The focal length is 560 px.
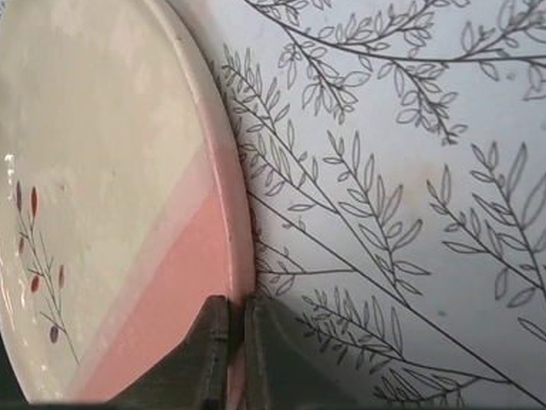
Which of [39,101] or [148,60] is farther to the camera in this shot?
[39,101]

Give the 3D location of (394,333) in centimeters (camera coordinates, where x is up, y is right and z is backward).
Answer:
(-2.9, 2.7, -12.4)

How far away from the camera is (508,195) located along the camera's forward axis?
0.340 feet

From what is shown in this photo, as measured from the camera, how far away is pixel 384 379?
12.7 centimetres

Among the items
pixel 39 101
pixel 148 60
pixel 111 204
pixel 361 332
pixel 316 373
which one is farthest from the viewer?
pixel 39 101

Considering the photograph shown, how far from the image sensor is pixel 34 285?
264 millimetres

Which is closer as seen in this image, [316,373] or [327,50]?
[316,373]

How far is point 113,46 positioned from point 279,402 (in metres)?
0.150

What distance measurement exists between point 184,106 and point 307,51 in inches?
1.76

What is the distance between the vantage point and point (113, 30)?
190 mm

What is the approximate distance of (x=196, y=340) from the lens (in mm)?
105

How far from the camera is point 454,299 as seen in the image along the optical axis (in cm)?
11.3

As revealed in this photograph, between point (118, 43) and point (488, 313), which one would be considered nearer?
point (488, 313)

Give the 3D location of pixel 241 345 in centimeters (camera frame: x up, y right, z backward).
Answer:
(-3.5, -0.8, -13.7)

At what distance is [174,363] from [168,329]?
8.5 centimetres

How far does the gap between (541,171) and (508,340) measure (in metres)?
0.032

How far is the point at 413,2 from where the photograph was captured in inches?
4.49

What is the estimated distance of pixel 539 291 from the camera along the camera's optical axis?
101mm

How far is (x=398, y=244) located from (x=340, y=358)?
0.112 ft

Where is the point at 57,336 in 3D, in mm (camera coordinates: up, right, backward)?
(-60, -99, -249)

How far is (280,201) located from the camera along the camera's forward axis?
0.146m

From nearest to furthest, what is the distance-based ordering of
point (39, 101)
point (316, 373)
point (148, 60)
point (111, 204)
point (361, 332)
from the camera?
point (316, 373) < point (361, 332) < point (148, 60) < point (111, 204) < point (39, 101)

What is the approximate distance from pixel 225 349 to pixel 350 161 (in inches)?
2.05
